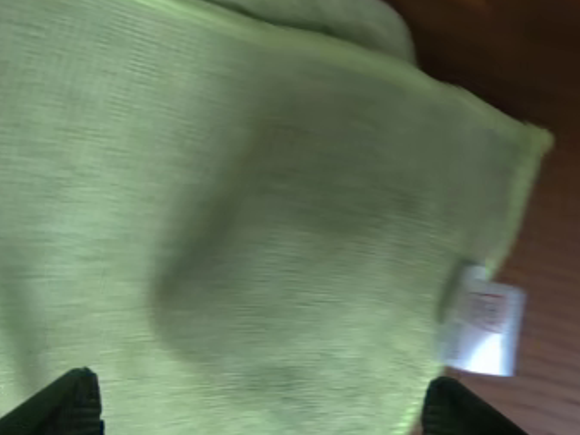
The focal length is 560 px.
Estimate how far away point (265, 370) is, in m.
0.154
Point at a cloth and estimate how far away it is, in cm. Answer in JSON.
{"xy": [133, 172], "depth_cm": 13.8}
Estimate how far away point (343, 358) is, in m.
0.154
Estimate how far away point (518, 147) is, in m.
0.142
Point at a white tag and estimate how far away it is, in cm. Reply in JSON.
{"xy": [481, 329], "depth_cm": 15.4}
